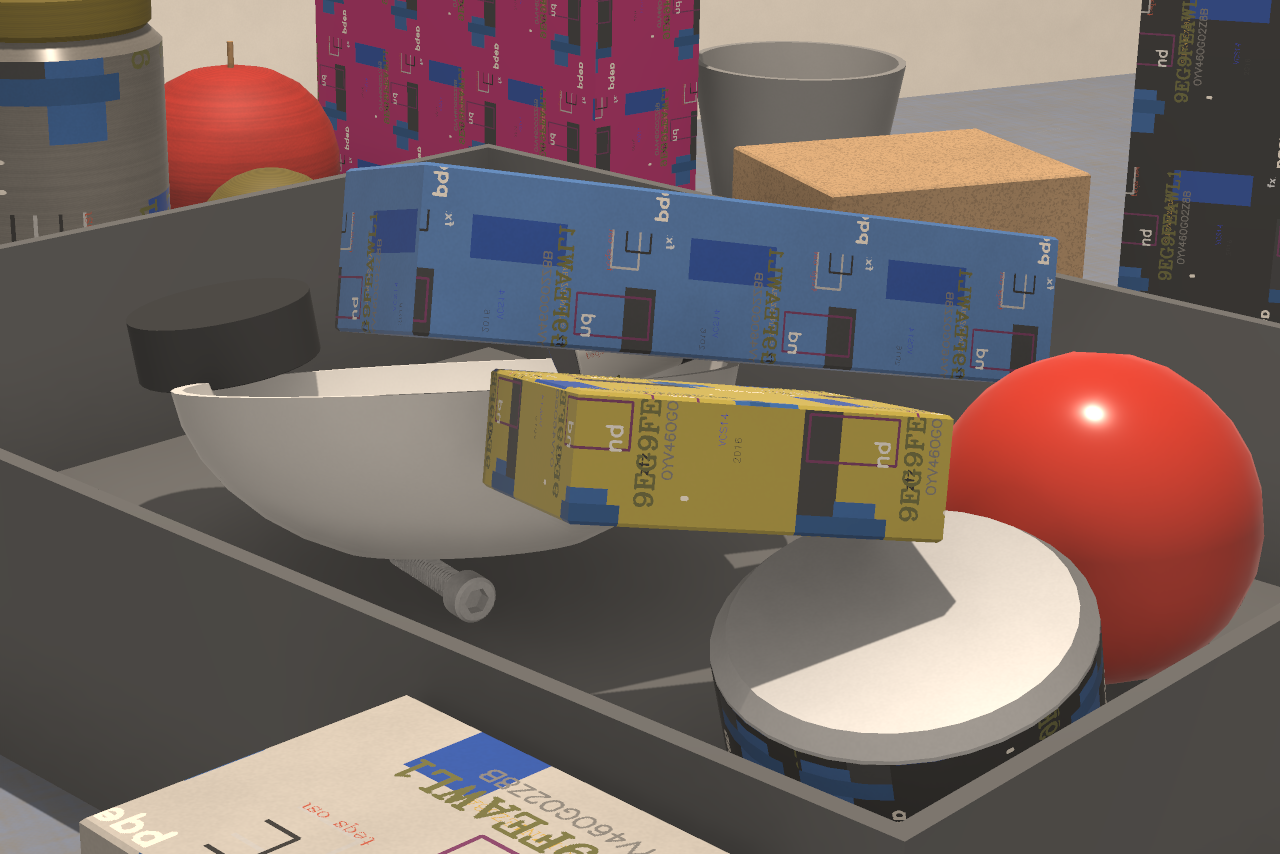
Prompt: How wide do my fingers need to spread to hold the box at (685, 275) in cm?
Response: 3.9

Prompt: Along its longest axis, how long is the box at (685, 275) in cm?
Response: 18.9

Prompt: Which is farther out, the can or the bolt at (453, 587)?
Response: bolt

